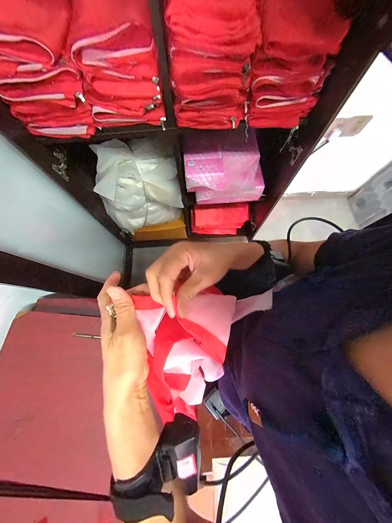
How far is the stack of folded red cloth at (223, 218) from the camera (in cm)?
106.6
